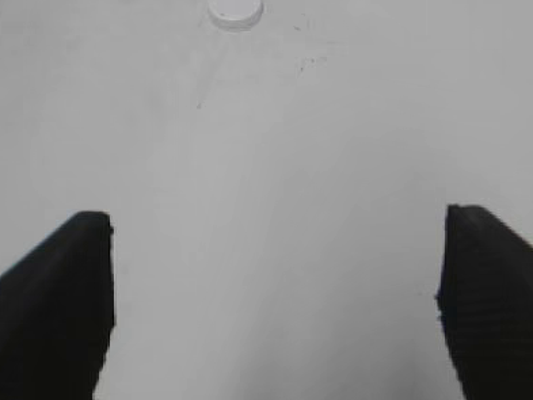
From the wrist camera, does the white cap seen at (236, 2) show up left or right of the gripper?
left
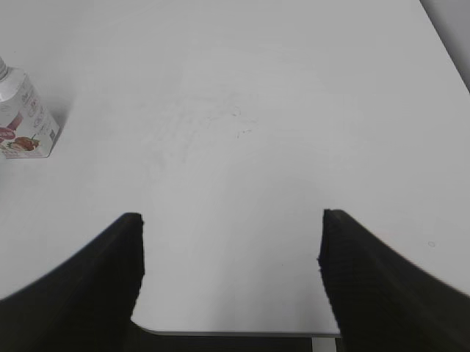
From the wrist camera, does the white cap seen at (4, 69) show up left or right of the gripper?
left
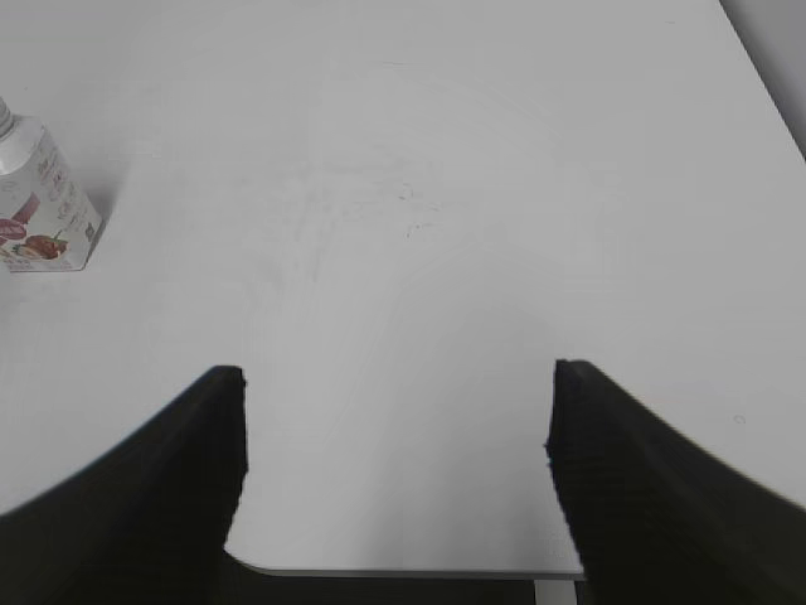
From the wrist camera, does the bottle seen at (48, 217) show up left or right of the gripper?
left
